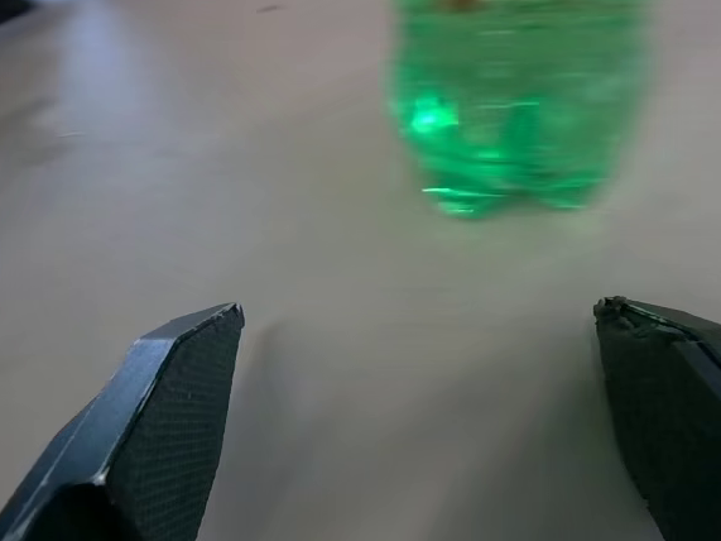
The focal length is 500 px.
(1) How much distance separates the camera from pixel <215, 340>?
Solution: 87 mm
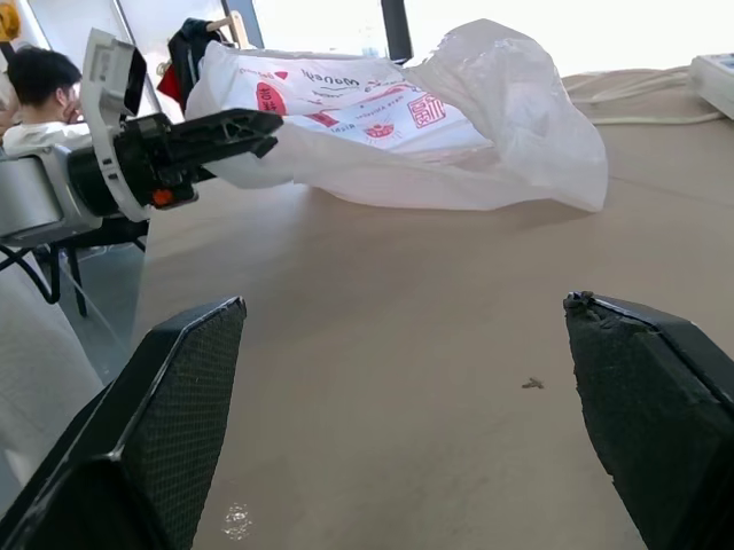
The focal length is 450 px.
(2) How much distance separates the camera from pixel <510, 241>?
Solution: 300 mm
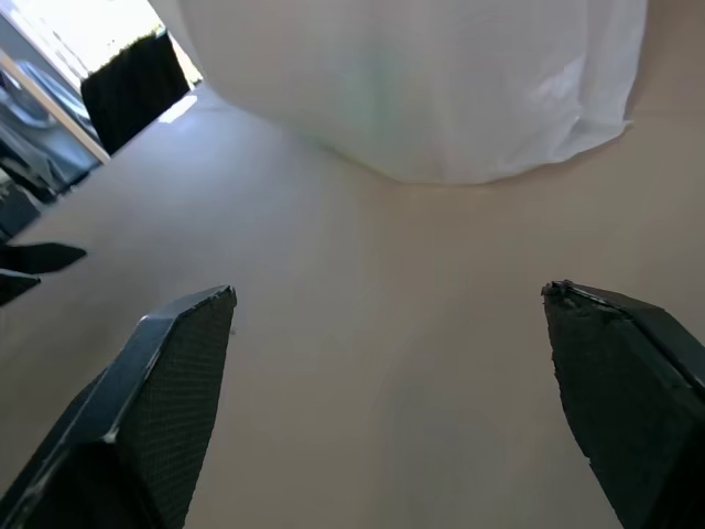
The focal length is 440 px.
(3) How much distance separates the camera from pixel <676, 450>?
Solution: 59 mm
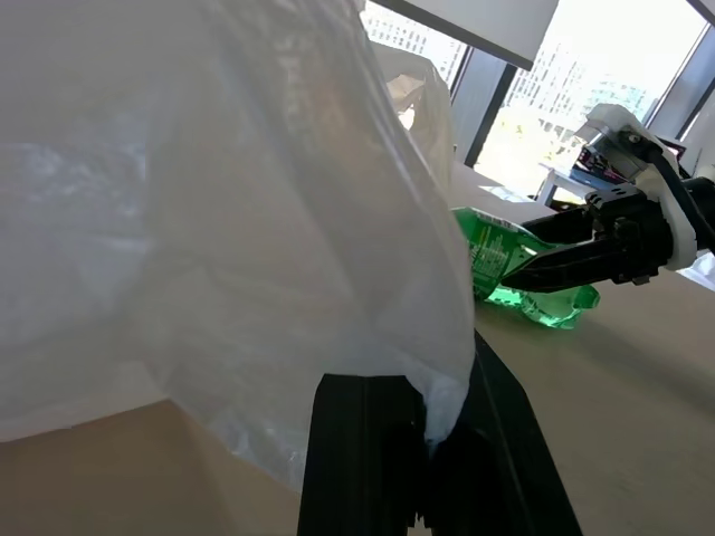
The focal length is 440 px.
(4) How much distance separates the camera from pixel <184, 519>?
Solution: 122 mm
